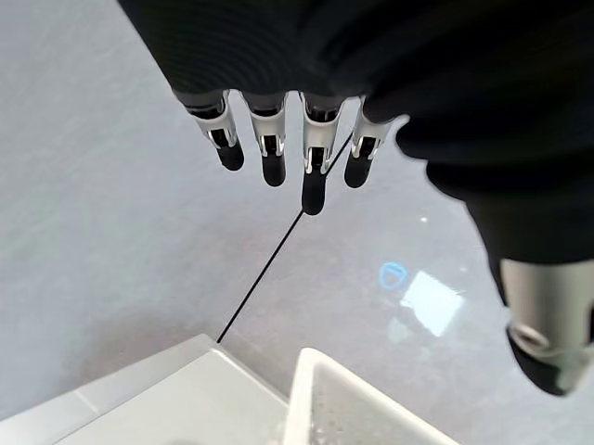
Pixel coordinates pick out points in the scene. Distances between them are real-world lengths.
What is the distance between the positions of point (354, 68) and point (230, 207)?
0.46 metres

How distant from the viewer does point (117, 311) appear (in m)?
0.48

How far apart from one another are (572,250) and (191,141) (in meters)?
0.57

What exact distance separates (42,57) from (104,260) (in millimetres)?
485

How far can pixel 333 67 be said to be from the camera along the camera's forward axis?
0.08 metres

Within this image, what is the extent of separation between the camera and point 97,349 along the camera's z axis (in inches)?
18.58

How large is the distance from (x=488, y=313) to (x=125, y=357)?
0.58 metres

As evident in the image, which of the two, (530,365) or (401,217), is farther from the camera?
(401,217)

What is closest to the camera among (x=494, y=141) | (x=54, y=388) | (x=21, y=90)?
(x=494, y=141)

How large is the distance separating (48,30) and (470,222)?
953 mm

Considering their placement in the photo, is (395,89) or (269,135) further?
(269,135)

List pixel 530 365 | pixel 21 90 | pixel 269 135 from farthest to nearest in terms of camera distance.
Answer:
pixel 21 90
pixel 269 135
pixel 530 365

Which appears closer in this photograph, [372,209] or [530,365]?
[530,365]

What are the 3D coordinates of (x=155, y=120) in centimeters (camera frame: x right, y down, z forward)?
(-28.5, -23.0, 55.8)

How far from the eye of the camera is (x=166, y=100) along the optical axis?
1.861 ft

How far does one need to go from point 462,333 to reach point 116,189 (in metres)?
0.64

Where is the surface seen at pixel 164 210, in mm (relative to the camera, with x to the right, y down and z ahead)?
(-247, -51, 516)

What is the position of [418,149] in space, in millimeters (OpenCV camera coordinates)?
(35, -28, 89)

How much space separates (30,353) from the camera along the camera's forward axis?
476mm

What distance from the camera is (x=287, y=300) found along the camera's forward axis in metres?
0.47

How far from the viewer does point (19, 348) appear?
18.86 inches

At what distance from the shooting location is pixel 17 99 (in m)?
0.59

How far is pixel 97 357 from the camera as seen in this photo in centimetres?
46.8
